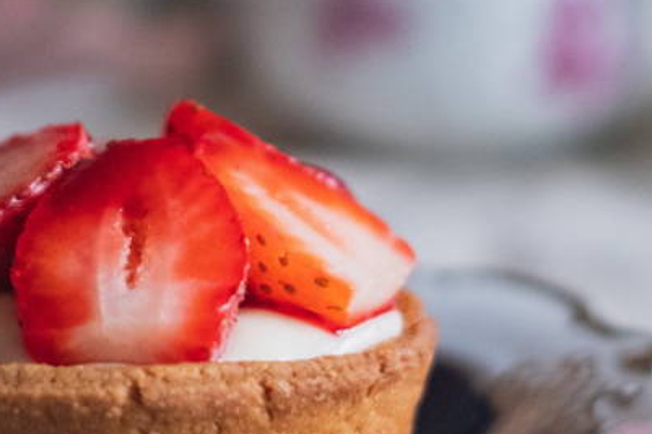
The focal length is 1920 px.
Along the camera's viewing axis, the white cream filling located at 5,337 is 234 mm out.
At full length, the halved strawberry located at 299,225 measures close to 37 mm.
Relative to the camera, the strawberry tart located at 108,369 sits at a depth of 227 mm.
